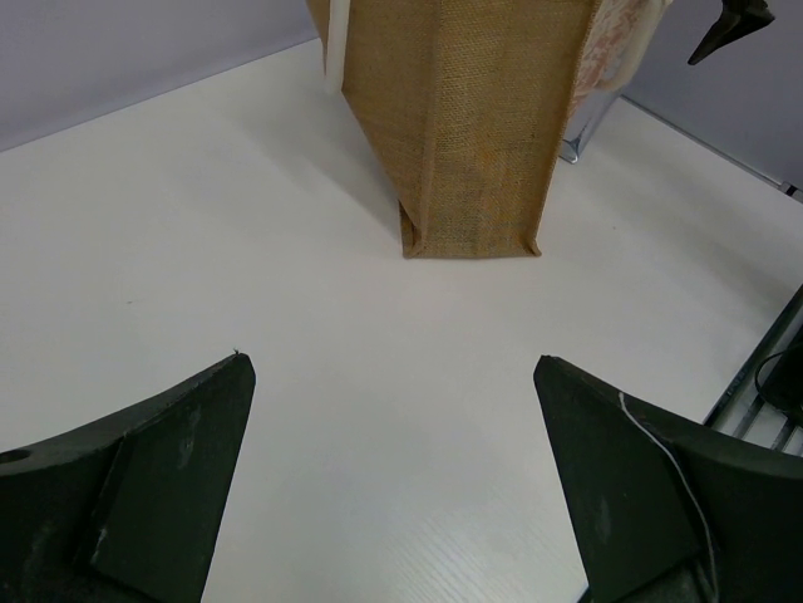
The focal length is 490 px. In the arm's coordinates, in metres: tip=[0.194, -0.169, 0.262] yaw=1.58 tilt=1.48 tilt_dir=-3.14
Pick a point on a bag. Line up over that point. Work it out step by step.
Bag: at (458, 87)
Going straight down, the gripper lands at: (368, 531)
Error right in the image ≈ 0.050 m
Error up in the image ≈ 0.296 m
Image right, in the arm's axes = (cos(yaw), sin(yaw)) = (cos(1.58), sin(1.58)) = (-0.009, 1.000)
Image up, in the arm's axes = (-sin(yaw), cos(yaw)) = (-1.000, -0.009)
Move = error right × image right + error up × image up = 0.050 × (-0.009, 1.000) + 0.296 × (-1.000, -0.009) = (-0.296, 0.047) m
Target = tip + move = (0.194, -0.169) + (-0.296, 0.047) = (-0.102, -0.122) m
Distance to move = √((-0.296)² + 0.047²) = 0.300 m
Lined up before the move (within 0.02 m)? 0.300 ≥ 0.02, so no
